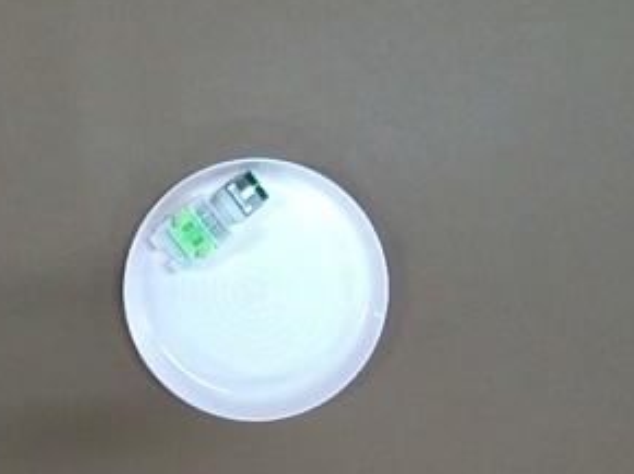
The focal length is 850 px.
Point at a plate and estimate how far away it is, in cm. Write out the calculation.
Pixel: (267, 326)
Edge pixels: (123, 289), (388, 289)
Size in the image = 388 - 123 = 265 px
True size: about 18.6 cm
Depth = focal length * true size / size in the image = 850 * 18.6 / 265 = 59.7 cm
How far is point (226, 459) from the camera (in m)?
0.63
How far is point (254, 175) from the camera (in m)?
0.58
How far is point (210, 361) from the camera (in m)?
0.62
